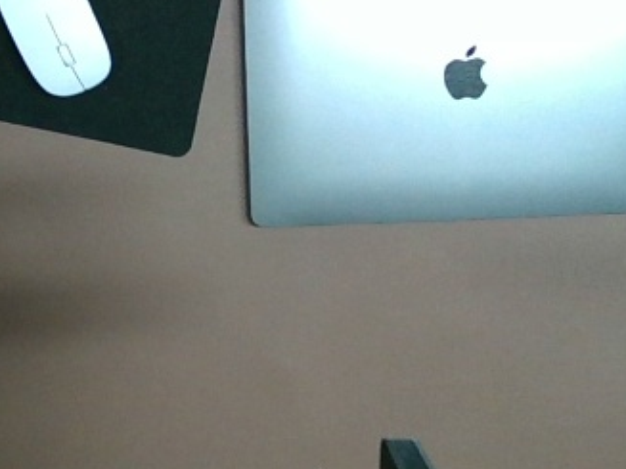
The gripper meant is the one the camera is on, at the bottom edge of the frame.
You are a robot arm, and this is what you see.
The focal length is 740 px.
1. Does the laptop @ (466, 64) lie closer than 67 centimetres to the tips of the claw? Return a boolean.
true
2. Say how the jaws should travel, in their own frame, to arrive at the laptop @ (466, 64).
right by 18.7 centimetres, then up by 11.1 centimetres, then forward by 36.5 centimetres
